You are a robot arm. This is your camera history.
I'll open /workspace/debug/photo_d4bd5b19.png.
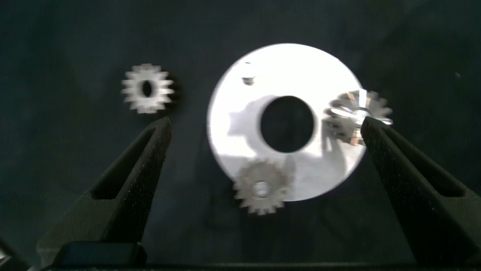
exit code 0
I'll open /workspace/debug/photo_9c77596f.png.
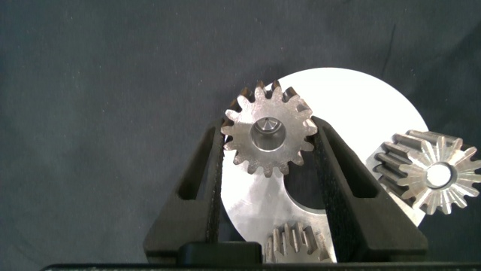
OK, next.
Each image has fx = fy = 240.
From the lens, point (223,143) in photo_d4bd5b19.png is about 0.22m away.
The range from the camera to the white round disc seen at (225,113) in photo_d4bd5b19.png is 0.21m.
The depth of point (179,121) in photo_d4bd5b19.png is 0.23m.
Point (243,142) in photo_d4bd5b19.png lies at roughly 0.21m from the camera.
